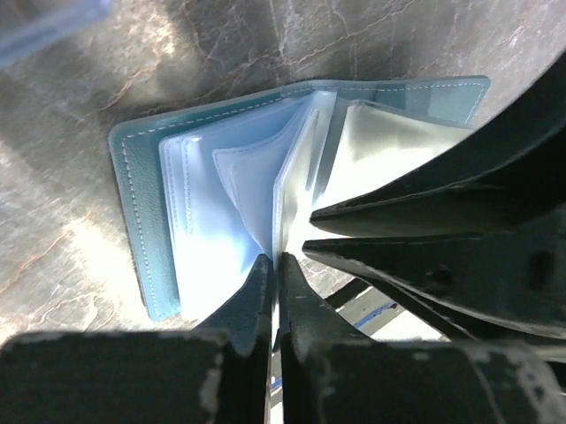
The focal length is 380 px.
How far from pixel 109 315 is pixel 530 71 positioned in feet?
0.885

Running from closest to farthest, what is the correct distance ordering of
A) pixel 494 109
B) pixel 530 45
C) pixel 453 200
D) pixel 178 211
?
pixel 453 200 < pixel 178 211 < pixel 530 45 < pixel 494 109

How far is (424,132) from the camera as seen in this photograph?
6.61 inches

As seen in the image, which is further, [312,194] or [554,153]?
[312,194]

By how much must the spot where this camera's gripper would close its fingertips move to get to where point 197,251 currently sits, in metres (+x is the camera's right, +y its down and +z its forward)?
(-0.034, -0.002, 0.013)

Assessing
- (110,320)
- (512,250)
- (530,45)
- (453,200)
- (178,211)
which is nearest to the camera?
(512,250)

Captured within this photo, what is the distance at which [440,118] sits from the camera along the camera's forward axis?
174 millimetres

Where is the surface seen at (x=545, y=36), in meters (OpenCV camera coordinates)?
(0.149, -0.100, 0.216)

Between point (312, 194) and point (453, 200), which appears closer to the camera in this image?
point (453, 200)

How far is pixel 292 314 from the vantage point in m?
0.087

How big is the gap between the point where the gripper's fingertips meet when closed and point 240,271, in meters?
0.038

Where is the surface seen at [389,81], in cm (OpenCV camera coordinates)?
(4.5, -5.5, 16.2)

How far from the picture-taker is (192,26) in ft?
0.349

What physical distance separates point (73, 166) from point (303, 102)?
0.080 meters

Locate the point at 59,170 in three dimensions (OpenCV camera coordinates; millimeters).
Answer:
(-66, -12, 112)

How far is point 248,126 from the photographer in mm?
134

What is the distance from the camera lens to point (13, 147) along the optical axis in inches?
3.97

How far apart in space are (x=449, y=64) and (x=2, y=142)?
0.597ft

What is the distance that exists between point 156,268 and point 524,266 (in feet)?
0.432

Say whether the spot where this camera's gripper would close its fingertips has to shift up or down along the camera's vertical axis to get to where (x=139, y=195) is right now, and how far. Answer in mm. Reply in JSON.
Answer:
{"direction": "up", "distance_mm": 25}

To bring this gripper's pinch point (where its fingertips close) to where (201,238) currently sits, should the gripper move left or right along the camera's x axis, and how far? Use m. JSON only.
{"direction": "left", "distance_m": 0.031}

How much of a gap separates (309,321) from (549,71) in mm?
78

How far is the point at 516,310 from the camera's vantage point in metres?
0.075

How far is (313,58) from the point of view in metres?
0.136

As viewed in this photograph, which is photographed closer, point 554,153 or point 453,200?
point 554,153

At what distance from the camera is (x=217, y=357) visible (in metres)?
0.034
